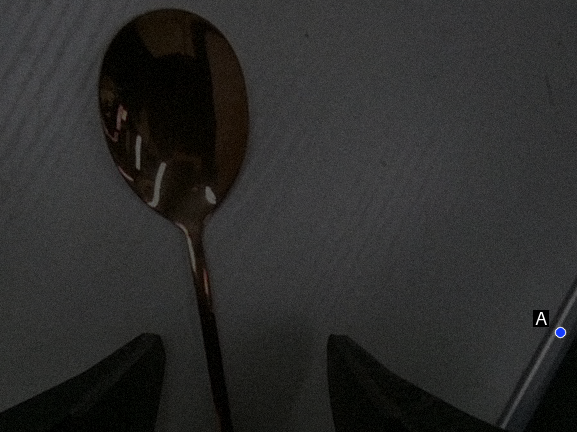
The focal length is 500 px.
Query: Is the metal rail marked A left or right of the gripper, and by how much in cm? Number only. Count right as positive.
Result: +11.1
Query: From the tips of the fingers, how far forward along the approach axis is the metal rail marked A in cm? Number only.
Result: 1.6
